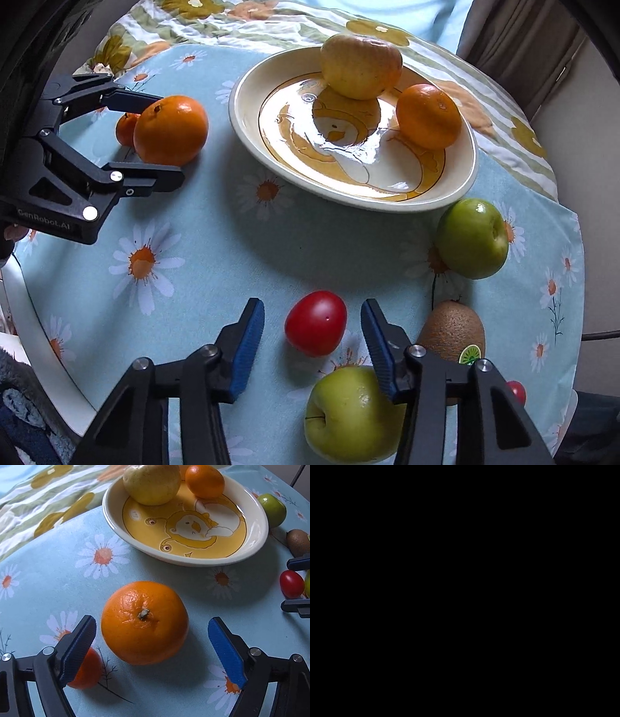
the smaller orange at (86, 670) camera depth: 9.8 centimeters
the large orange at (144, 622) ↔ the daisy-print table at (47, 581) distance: 13.2 centimeters
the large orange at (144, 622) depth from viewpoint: 9.1 centimeters
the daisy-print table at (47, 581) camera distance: 15.3 centimeters
